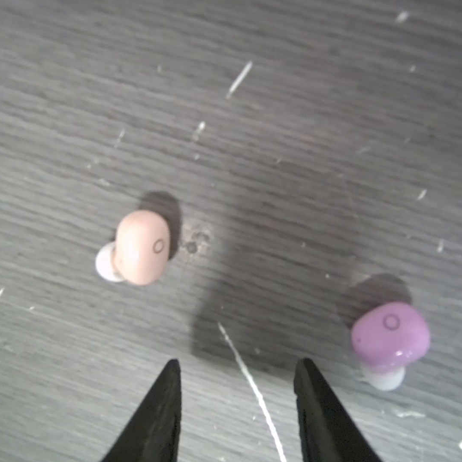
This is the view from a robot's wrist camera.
Question: What is the forward (approach-axis) distance from the jaw tips to the peach earbud seen at (131,258) in cm?
Answer: 0.7 centimetres

Question: Estimate the distance from the fingertips to the lilac earbud seen at (389,333).
A: 4.9 centimetres
B: 13.6 centimetres
C: 8.1 centimetres
Answer: A: 4.9 centimetres

Question: vertical distance from gripper axis to the peach earbud seen at (131,258) (tool frame)?
A: 3.8 centimetres down
B: 3.8 centimetres up
Answer: B: 3.8 centimetres up

Question: Align with the peach earbud seen at (131,258): left or right?
A: left
B: right
Answer: A: left

